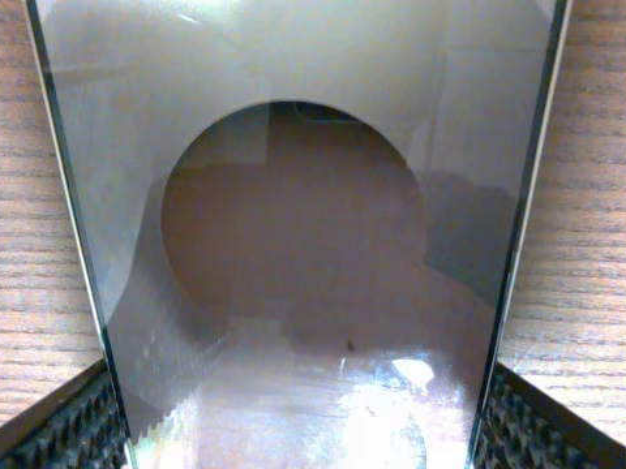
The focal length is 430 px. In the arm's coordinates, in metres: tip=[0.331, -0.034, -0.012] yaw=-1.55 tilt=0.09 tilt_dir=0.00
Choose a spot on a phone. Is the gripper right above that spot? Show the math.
Phone: at (299, 138)
Going straight down, the gripper lands at: (305, 384)
Error right in the picture ≈ -0.001 m
Error up in the picture ≈ 0.055 m
Picture right, in the arm's axes = (cos(yaw), sin(yaw)) = (cos(-1.55), sin(-1.55)) = (0.021, -1.000)
Picture up, in the arm's axes = (-sin(yaw), cos(yaw)) = (1.000, 0.021)
Move = error right × picture right + error up × picture up = -0.001 × (0.021, -1.000) + 0.055 × (1.000, 0.021) = (0.055, 0.002) m
Goal = tip + move = (0.331, -0.034) + (0.055, 0.002) = (0.386, -0.032) m
Length of the move = √(0.055² + 0.002²) = 0.055 m
Lined up (within 0.02 m)? 0.055 ≥ 0.02, so no
